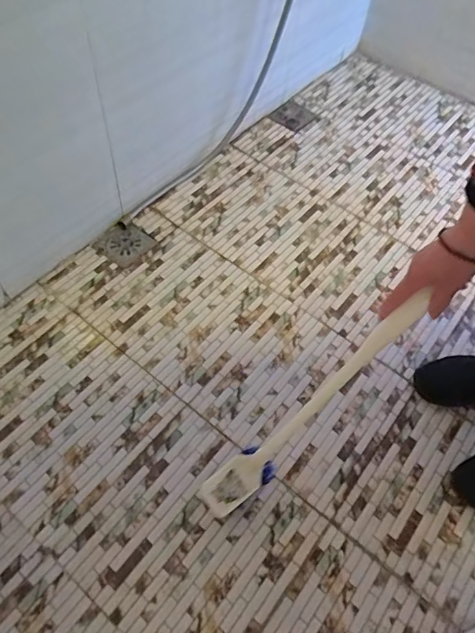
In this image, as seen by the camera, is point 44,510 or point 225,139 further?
point 225,139

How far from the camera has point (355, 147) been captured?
1.251 meters

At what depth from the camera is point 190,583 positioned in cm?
68.1

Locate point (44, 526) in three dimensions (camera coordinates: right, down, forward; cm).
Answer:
(-29.6, 32.3, 71.1)

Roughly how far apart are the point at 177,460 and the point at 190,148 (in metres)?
0.716

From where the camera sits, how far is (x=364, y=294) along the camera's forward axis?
38.88 inches

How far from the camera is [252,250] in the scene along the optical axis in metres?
1.031

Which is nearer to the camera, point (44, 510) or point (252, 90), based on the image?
point (44, 510)

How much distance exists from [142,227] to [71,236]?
166 millimetres

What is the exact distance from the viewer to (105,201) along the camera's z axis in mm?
975

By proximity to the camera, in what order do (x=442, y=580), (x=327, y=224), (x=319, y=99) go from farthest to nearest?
(x=319, y=99) → (x=327, y=224) → (x=442, y=580)

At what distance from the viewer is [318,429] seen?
81.5 centimetres

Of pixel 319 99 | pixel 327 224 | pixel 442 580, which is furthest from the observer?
pixel 319 99

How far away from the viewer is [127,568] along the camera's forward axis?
2.260ft

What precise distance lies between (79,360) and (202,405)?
24.8cm

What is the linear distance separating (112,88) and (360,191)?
62.9 cm

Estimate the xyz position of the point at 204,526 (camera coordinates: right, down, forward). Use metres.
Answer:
(-0.051, 0.327, 0.722)

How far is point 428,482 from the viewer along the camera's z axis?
781 mm

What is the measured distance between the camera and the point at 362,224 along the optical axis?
1099 mm

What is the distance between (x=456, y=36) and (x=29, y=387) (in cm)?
148.7

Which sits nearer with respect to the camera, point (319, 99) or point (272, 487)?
point (272, 487)

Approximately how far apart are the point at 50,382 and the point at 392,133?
1.094 m

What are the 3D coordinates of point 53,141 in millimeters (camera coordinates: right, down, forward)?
(-317, -303, 800)
